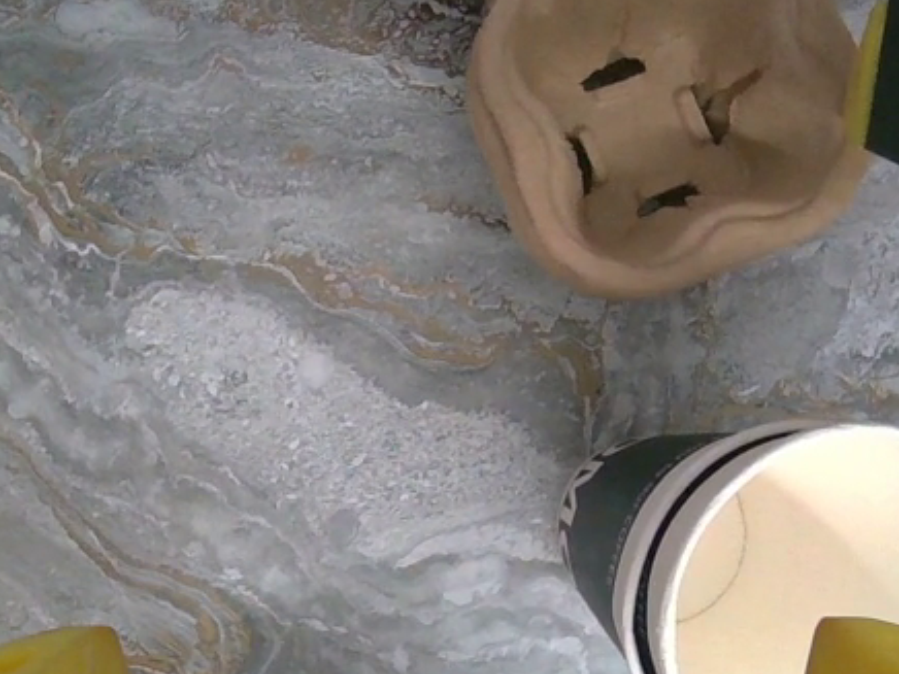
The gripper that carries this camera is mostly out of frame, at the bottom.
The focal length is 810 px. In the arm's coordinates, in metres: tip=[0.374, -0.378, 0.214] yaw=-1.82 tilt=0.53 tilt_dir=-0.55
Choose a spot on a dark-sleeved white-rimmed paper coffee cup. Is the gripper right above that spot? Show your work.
Dark-sleeved white-rimmed paper coffee cup: pixel (772, 580)
Going straight down, the gripper lands at: (367, 497)
Error right in the picture ≈ 0.128 m
Error up in the picture ≈ -0.025 m
Picture right, in the arm's axes = (cos(yaw), sin(yaw)) = (cos(-1.82), sin(-1.82)) = (-0.247, -0.969)
Picture up, in the arm's axes = (-sin(yaw), cos(yaw)) = (0.969, -0.247)
Move = error right × picture right + error up × picture up = 0.128 × (-0.247, -0.969) + (-0.025) × (0.969, -0.247) = (-0.056, -0.118) m
New position = tip + move = (0.374, -0.378) + (-0.056, -0.118) = (0.318, -0.496) m
Length of the move = √((-0.056)² + (-0.118)²) = 0.131 m
Lined up (within 0.02 m)? 0.131 ≥ 0.02, so no
